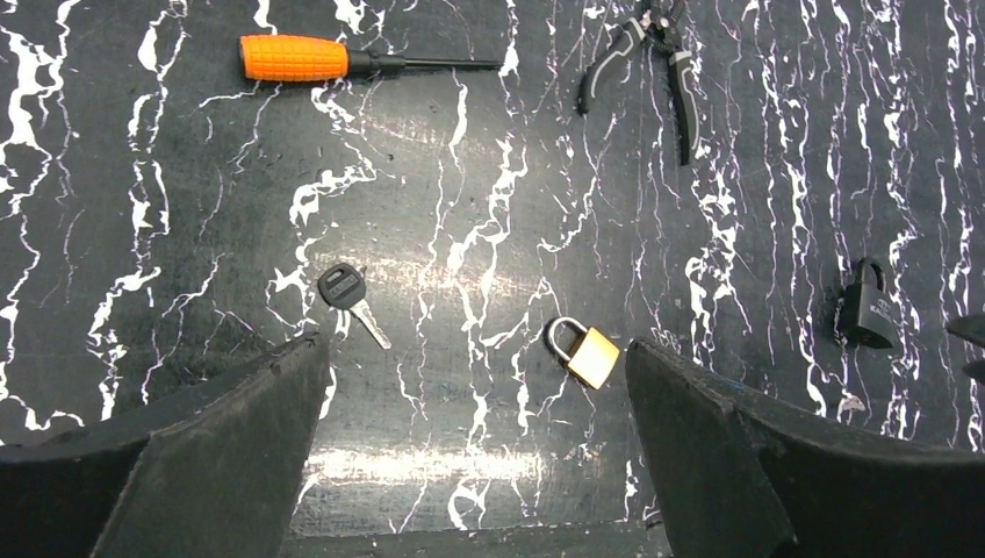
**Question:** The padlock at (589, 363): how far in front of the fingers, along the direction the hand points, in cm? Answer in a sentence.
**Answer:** The gripper's remaining advance to be level with the padlock at (589, 363) is 11.0 cm.

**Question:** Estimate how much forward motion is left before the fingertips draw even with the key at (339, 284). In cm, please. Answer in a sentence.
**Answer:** The approach-axis offset between the TCP and the key at (339, 284) is 12.2 cm.

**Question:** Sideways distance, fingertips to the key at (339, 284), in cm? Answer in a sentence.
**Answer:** The lateral offset of the key at (339, 284) from the gripper fingertips is 8.9 cm left.

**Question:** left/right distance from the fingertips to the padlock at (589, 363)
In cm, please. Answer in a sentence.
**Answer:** The horizontal offset in the image from the tool tip to the padlock at (589, 363) is 8.0 cm right.

